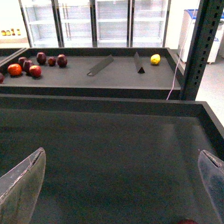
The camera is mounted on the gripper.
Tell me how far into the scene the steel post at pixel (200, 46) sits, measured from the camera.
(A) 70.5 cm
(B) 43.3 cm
(A) 70.5 cm
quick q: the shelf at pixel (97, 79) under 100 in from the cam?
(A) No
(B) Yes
(B) Yes
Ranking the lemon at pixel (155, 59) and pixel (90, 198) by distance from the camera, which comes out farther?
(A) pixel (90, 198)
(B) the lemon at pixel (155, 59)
(B) the lemon at pixel (155, 59)
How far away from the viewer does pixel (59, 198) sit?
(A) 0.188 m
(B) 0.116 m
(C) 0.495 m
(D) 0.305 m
(C) 0.495 m
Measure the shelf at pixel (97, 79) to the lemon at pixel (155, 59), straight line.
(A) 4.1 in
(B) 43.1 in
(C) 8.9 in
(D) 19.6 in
(D) 19.6 in
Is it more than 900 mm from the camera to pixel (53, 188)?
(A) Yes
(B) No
(B) No
